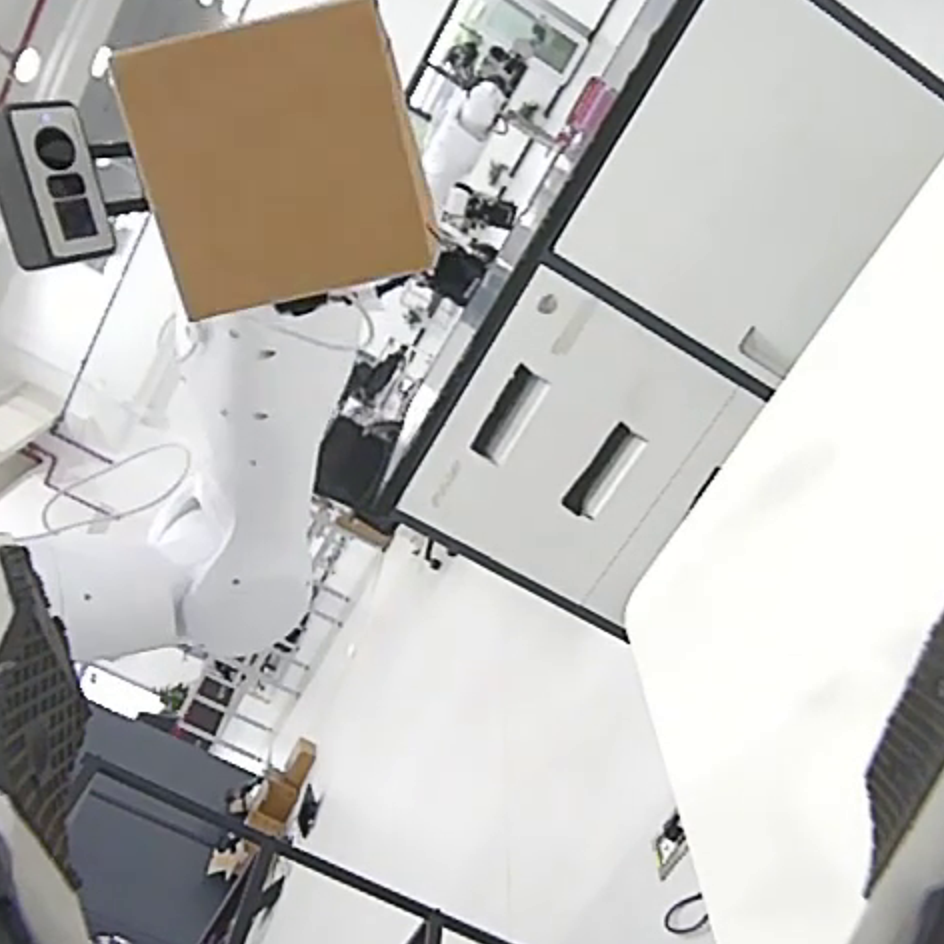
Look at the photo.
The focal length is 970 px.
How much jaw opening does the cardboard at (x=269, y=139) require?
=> 8.3 centimetres
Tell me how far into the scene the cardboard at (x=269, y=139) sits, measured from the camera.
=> 29.8 centimetres
